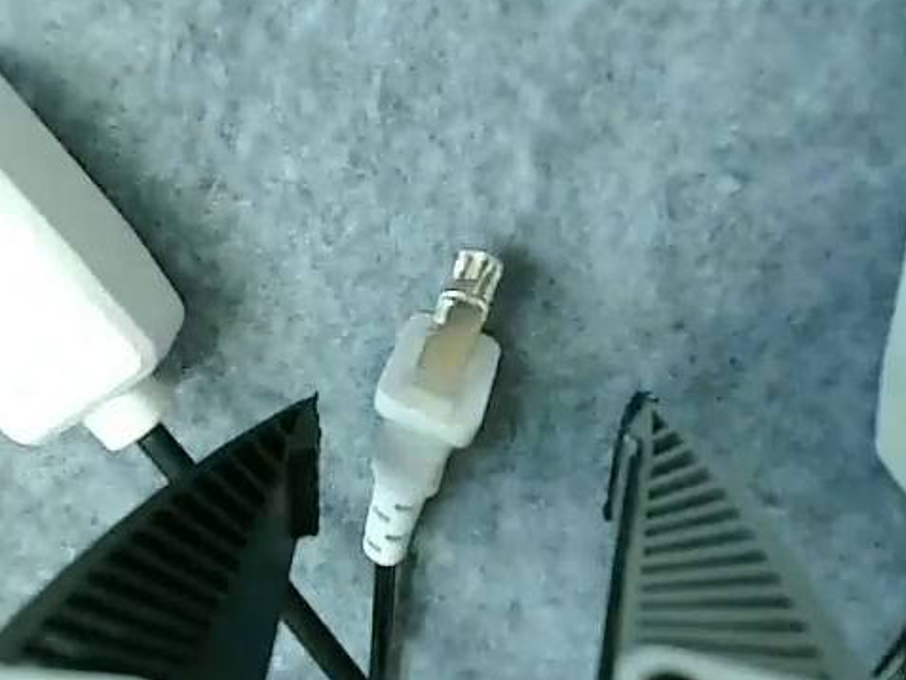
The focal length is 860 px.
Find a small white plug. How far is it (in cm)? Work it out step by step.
Location: (437, 377)
Edge pixels: (376, 390), (479, 424)
Size in the image = sqrt((479 - 376)**2 + (424 - 390)**2) = 108 px
Real size ~ 1.4 cm
Depth = focal length * real size / size in the image = 860 * 1.4 / 108 = 11.1 cm
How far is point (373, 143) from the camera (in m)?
0.120
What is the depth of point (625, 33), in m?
0.111
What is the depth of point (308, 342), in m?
0.135
